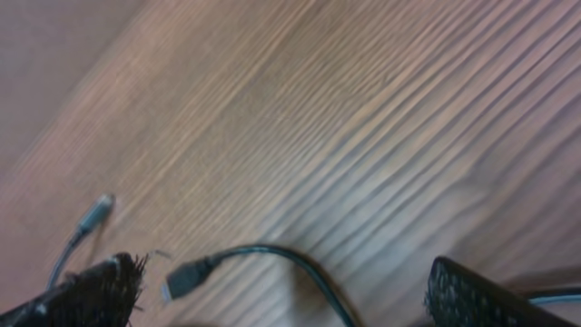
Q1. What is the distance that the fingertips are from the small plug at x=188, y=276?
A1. About 4.8 in

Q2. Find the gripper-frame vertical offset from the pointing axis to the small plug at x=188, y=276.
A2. Down 3.0 in

